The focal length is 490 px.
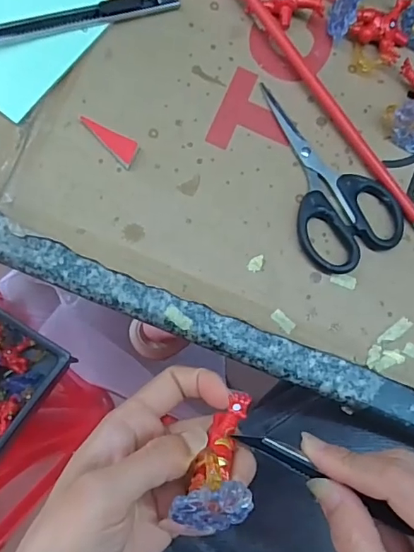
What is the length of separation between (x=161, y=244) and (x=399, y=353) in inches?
6.28

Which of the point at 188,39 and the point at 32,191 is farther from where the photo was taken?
the point at 188,39

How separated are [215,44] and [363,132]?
0.368 feet

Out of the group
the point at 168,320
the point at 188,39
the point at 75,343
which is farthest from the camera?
the point at 75,343

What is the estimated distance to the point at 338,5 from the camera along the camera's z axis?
0.335 m

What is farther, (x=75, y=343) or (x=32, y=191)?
(x=75, y=343)

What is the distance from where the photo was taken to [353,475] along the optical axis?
201 mm

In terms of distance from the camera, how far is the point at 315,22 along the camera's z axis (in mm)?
344

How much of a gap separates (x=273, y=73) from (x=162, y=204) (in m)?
0.117

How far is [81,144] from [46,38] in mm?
68

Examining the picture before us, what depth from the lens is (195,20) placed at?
0.333 m

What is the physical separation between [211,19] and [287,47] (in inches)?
2.14

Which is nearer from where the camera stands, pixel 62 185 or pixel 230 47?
pixel 62 185

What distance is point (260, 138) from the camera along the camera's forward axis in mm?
318

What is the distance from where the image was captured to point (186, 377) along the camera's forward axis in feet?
0.817

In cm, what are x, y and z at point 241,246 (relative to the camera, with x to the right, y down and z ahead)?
(2.1, -1.8, 30.1)

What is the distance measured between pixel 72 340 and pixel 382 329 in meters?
0.738

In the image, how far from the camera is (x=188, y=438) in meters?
0.219

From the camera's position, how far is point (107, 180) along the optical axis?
0.986 ft

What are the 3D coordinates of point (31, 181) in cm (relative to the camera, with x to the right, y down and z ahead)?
(-10.4, -5.6, 29.5)

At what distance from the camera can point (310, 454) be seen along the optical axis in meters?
0.215

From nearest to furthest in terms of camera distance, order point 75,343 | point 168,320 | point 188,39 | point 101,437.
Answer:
point 101,437 → point 168,320 → point 188,39 → point 75,343

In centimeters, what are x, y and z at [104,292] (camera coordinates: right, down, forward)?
(-6.2, 1.0, 29.3)
